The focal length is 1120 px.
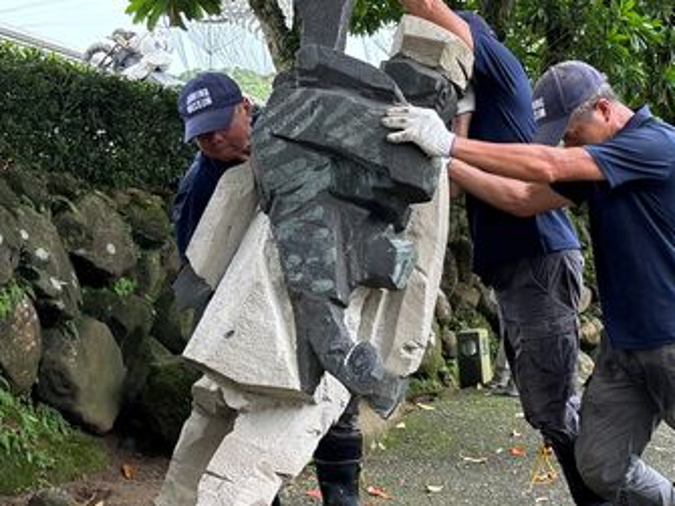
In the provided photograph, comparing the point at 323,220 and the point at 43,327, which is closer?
the point at 323,220

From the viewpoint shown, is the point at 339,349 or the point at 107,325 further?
the point at 107,325

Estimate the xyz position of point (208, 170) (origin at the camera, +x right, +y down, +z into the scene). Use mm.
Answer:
(-478, -308, 4247)

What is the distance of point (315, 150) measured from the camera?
11.8 ft

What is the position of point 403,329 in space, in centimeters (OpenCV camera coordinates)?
(23, 26, 386)

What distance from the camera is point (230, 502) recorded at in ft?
11.2

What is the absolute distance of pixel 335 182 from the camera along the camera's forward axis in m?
3.61

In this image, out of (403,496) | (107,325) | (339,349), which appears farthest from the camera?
(107,325)

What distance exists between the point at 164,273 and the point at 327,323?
11.3ft

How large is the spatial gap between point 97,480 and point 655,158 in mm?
3176

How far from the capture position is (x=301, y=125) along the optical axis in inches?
142

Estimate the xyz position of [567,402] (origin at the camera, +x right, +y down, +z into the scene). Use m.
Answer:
(0.88, 0.57, 4.25)

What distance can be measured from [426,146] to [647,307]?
0.95 metres

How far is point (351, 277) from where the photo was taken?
362 centimetres

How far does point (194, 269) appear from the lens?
386 centimetres

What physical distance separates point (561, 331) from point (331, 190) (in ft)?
3.83

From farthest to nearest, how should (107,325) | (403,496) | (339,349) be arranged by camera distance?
1. (107,325)
2. (403,496)
3. (339,349)

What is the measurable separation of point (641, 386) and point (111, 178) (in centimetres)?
378

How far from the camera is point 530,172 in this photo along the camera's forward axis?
3507mm

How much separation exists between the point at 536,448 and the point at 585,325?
3806 millimetres

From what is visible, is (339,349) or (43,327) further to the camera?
(43,327)

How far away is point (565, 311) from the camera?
4245 mm

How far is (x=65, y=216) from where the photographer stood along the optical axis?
20.3ft
